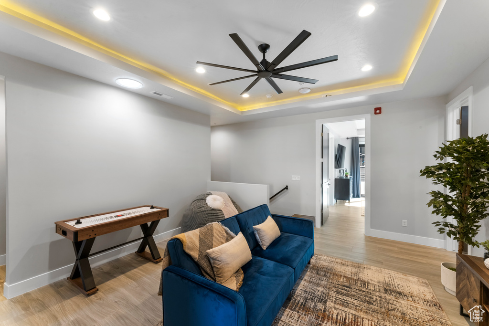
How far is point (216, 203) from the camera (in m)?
3.740
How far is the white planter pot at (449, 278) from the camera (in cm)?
219.5
